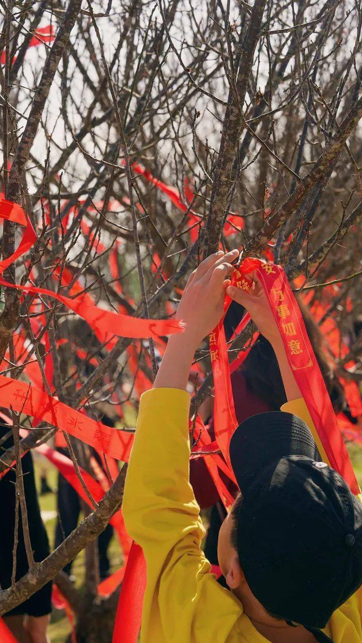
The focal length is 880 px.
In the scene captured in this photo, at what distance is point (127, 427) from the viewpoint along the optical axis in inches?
102

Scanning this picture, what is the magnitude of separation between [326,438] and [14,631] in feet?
5.00

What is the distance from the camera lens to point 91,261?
7.51ft

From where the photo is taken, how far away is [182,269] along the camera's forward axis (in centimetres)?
238

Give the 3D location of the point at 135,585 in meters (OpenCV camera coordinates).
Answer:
(-0.11, 0.66, 2.17)

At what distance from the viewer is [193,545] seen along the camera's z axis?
1.72 meters

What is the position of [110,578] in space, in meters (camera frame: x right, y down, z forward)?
(-0.28, 1.01, 3.42)

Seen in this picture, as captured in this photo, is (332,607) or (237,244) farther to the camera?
(237,244)

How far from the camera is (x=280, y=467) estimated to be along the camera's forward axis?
1.67 meters

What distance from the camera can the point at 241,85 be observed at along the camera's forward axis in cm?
199

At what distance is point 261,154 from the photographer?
4.14 m

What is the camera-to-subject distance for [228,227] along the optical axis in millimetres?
4221

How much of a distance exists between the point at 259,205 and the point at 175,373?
31.1 inches

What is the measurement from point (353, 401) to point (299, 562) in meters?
3.23

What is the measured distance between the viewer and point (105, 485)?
372cm

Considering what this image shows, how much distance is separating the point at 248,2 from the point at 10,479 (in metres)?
1.65

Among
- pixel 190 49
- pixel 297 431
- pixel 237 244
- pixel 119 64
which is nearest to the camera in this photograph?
pixel 297 431

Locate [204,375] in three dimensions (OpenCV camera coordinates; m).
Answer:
(0.09, 0.22, 3.52)

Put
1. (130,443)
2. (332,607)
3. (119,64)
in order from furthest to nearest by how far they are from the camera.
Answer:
(119,64) > (130,443) > (332,607)

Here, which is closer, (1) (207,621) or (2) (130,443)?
(1) (207,621)

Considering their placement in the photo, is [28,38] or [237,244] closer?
[28,38]

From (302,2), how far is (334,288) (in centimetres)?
260

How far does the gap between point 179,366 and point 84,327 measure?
3.97 m
